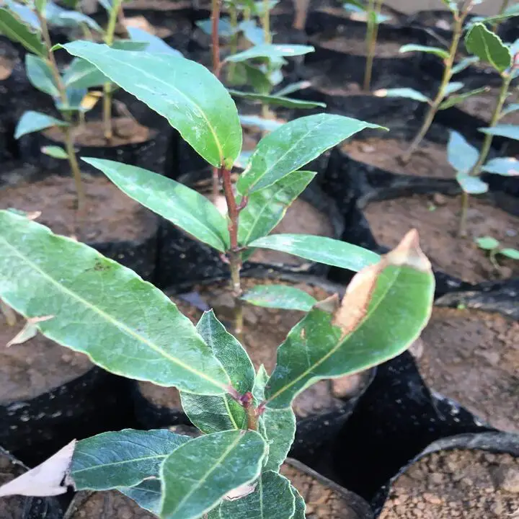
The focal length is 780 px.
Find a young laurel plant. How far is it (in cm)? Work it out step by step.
Position in the image: (222, 152)
Edges: (75, 42), (356, 269)
Apparent size = √((356 - 75)² + (269 - 42)²) = 361 px
Actual size ≈ 14.3 cm
Distance = focal length × actual size / apparent size = 780 × 14.3 / 361 = 30.9 cm
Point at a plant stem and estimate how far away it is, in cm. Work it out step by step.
Position in the image: (65, 114)
Edges: (37, 12), (82, 214)
Apparent size = √((82 - 37)² + (214 - 12)²) = 207 px
Actual size ≈ 12.3 cm
Distance = focal length × actual size / apparent size = 780 × 12.3 / 207 = 46.3 cm
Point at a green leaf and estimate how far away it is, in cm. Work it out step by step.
Position in the image: (174, 96)
Edges: (78, 41), (241, 140)
Apparent size = √((241 - 78)² + (140 - 41)²) = 191 px
Actual size ≈ 7.2 cm
Distance = focal length × actual size / apparent size = 780 × 7.2 / 191 = 29.4 cm
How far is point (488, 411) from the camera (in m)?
0.393
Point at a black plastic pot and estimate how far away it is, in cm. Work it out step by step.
Position in the image: (308, 427)
Edges: (135, 384), (351, 410)
Apparent size = √((351 - 135)² + (410 - 384)²) = 218 px
Actual size ≈ 11.1 cm
Distance = focal length × actual size / apparent size = 780 × 11.1 / 218 = 39.7 cm
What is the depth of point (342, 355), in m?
0.254
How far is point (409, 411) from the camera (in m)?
0.410
